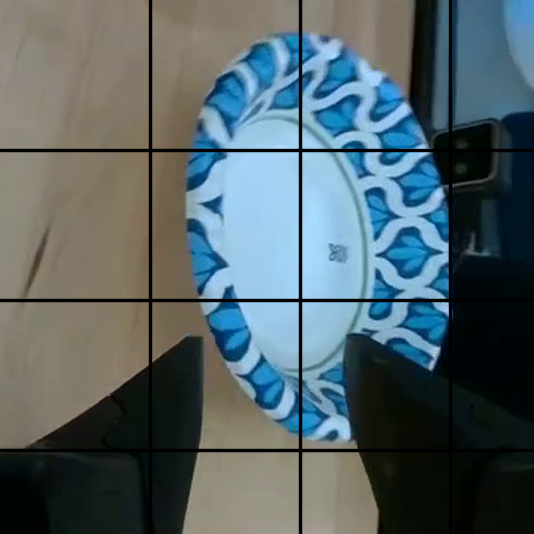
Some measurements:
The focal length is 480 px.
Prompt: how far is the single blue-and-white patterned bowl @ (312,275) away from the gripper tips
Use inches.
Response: 6.5 inches

